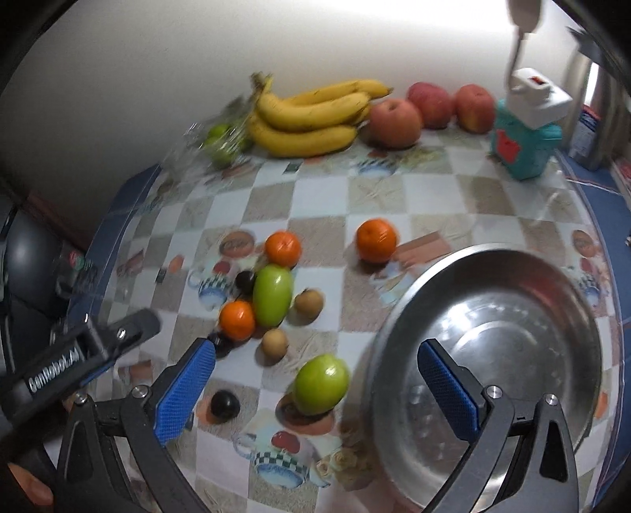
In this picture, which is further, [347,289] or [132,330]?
[347,289]

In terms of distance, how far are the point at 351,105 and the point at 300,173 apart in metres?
0.118

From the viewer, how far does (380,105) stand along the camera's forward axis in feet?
0.826

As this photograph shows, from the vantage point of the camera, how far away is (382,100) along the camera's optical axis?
301 millimetres

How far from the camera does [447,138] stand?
273 mm

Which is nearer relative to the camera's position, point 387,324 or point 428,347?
point 428,347

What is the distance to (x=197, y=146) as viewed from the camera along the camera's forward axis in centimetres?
41.7

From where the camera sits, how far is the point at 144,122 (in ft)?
1.299

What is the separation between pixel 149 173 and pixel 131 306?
0.413 m

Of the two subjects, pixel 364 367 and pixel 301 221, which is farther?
pixel 301 221

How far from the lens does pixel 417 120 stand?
0.792 feet

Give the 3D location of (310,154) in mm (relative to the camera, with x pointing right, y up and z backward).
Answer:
(-5, 163, -308)

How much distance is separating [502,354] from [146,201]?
0.640m

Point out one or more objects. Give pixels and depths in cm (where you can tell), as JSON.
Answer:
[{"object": "oblong green fruit", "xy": [272, 295], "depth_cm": 20.5}, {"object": "teal box", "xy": [525, 146]}, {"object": "round green apple", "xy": [322, 384], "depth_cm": 15.9}, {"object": "shiny metal bowl", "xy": [489, 336], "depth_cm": 16.5}, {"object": "checked tablecloth", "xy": [394, 193], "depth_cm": 25.2}]

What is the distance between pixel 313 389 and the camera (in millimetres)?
160

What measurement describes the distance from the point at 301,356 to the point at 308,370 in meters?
0.040

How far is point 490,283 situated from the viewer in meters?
0.176

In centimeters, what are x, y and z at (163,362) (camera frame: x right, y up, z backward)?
(-18.6, -11.2, -24.1)
